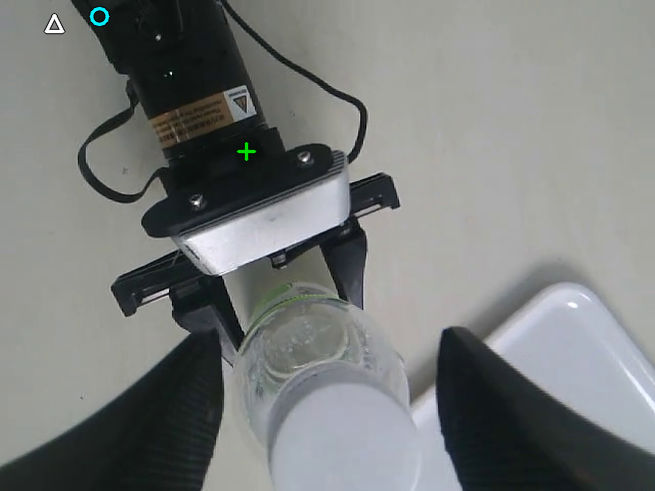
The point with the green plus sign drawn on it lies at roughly 23 centimetres from the camera.
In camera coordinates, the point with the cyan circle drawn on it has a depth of 23 centimetres.
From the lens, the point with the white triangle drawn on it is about 35 centimetres away.
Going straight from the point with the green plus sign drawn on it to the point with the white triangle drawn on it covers 21 centimetres.
